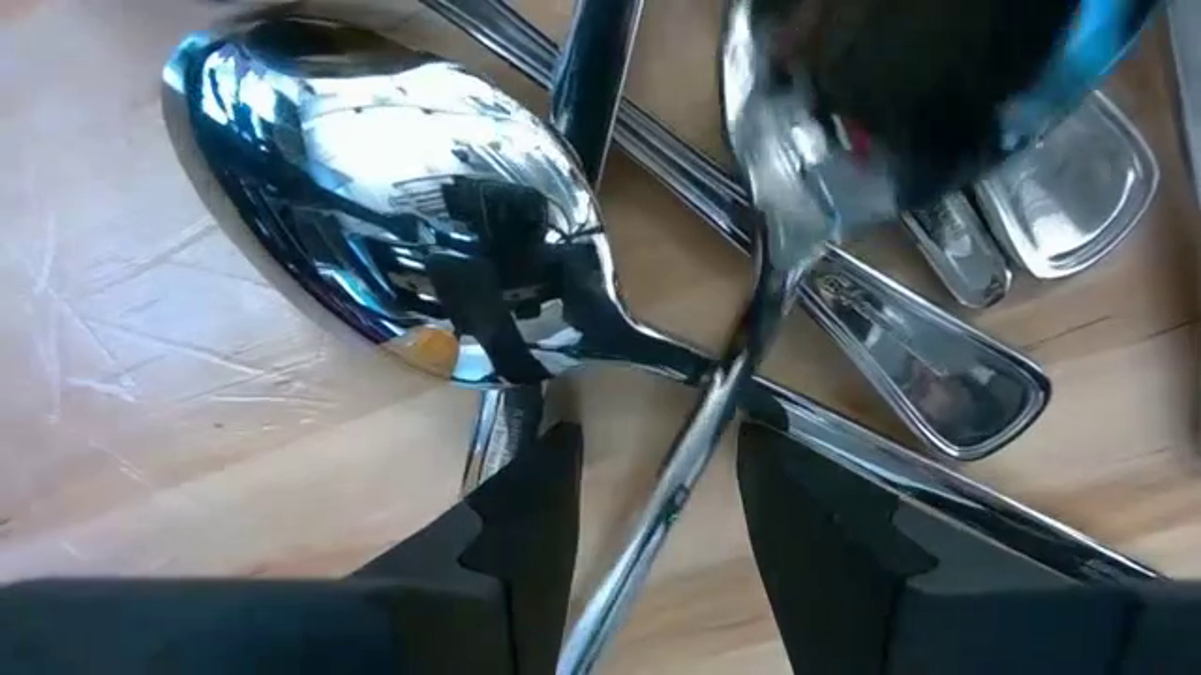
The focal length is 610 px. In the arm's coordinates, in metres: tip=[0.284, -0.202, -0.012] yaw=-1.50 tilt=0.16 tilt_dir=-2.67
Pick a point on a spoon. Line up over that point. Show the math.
Spoon: pixel (965, 430)
Where the gripper would land: (661, 448)
Offset right in the picture ≈ 0.052 m
Offset up in the picture ≈ 0.006 m
Picture right, in the arm's axes = (cos(yaw), sin(yaw)) = (cos(-1.50), sin(-1.50)) = (0.071, -0.997)
Picture up, in the arm's axes = (-sin(yaw), cos(yaw)) = (0.997, 0.071)
Move = offset right × picture right + offset up × picture up = 0.052 × (0.071, -0.997) + 0.006 × (0.997, 0.071) = (0.010, -0.051) m
New position = tip + move = (0.284, -0.202) + (0.010, -0.051) = (0.294, -0.253) m
Distance to move = √(0.010² + (-0.051)²) = 0.052 m
Lined up already (within 0.02 m)? 0.052 ≥ 0.02, so no
